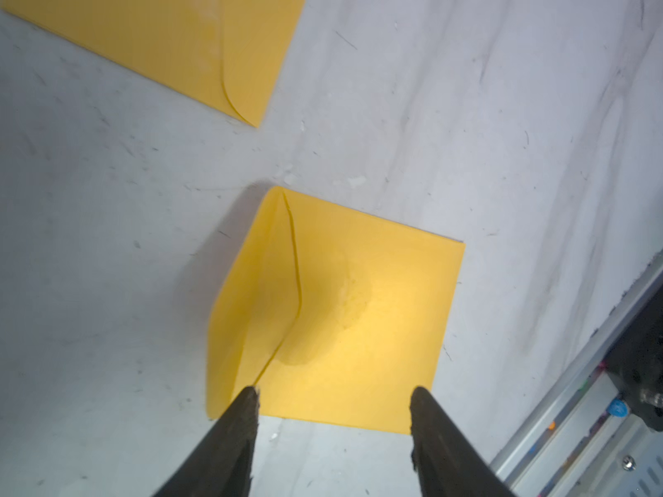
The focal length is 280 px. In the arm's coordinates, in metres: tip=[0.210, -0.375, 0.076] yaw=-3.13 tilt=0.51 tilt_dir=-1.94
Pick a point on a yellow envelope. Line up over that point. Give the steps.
Yellow envelope: pixel (355, 322)
Where the gripper would land: (316, 344)
Gap right in the picture ≈ 0.022 m
Gap up in the picture ≈ 0.011 m
Picture right, in the arm's axes = (cos(yaw), sin(yaw)) = (cos(-3.13), sin(-3.13)) = (-1.000, -0.012)
Picture up, in the arm's axes = (-sin(yaw), cos(yaw)) = (0.012, -1.000)
Move = gap right × picture right + gap up × picture up = 0.022 × (-1.000, -0.012) + 0.011 × (0.012, -1.000) = (-0.022, -0.011) m
Goal = tip + move = (0.210, -0.375) + (-0.022, -0.011) = (0.188, -0.386) m
Distance to move = √((-0.022)² + (-0.011)²) = 0.025 m
Lined up before the move (within 0.02 m)? 0.025 ≥ 0.02, so no
